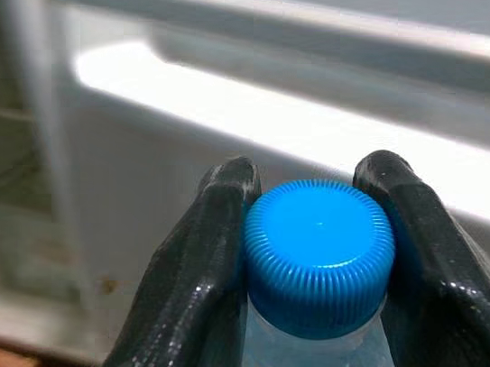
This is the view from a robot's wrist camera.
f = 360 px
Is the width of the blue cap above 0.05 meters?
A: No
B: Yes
A
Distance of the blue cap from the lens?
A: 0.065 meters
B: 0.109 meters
A
